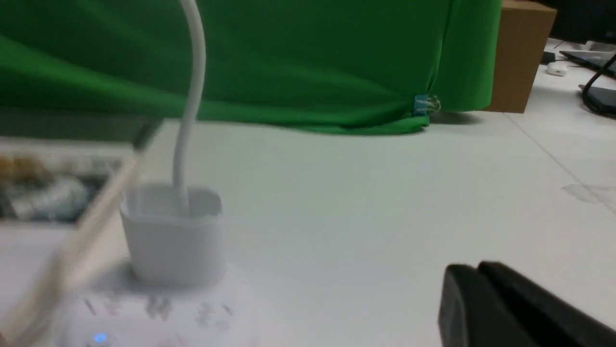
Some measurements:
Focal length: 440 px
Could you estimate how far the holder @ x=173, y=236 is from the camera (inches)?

About 11.7 in from the camera.

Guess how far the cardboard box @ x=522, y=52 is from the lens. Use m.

The depth is 0.758 m.

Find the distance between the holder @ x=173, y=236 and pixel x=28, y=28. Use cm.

Roughly 47.3 cm.

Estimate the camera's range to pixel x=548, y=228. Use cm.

It's about 46.6 cm away.

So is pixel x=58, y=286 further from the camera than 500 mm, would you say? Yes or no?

no

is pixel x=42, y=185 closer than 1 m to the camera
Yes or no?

yes

